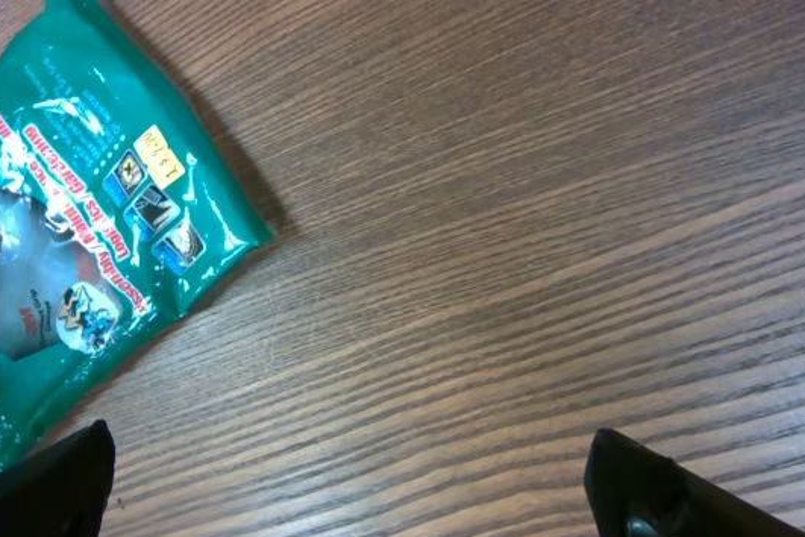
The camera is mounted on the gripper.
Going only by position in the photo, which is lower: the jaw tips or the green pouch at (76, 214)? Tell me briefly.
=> The jaw tips are lower in the photo.
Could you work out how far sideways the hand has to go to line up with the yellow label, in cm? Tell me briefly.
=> 7.1 cm to the left, approximately.
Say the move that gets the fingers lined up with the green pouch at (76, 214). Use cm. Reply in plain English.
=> Needs 11.0 cm to the left and 1.1 cm up to point at the green pouch.
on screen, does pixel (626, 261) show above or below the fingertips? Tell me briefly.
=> Pixel (626, 261) appears above the fingertips in the image.
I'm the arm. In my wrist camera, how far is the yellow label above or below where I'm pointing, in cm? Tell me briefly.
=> It's 3.5 cm up.
